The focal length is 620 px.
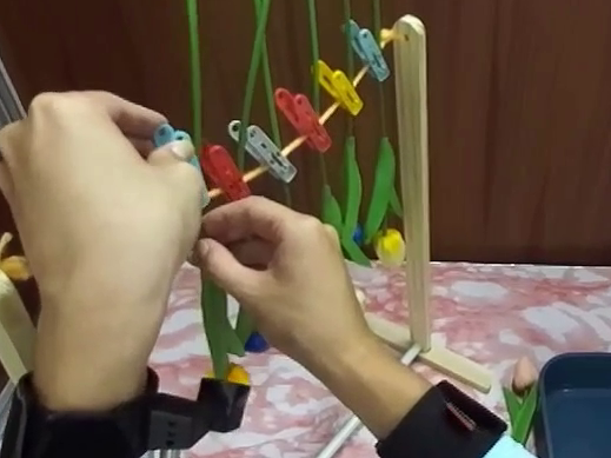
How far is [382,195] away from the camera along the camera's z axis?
2.032 feet

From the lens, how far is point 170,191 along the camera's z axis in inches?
12.50

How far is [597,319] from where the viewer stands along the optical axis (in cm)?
83.7

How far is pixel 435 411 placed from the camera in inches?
13.71

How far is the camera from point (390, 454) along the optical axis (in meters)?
0.360

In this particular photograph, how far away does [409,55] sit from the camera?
0.543 meters

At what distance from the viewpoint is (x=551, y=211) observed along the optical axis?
913 millimetres

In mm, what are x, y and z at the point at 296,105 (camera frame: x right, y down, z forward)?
(-4, -89, 472)

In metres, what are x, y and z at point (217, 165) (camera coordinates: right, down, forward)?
(-0.053, -0.040, 0.430)

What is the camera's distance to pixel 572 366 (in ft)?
2.345

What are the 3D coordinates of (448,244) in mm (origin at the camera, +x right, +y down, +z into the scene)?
(232, 24, 991)

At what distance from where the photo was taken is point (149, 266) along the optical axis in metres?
0.298
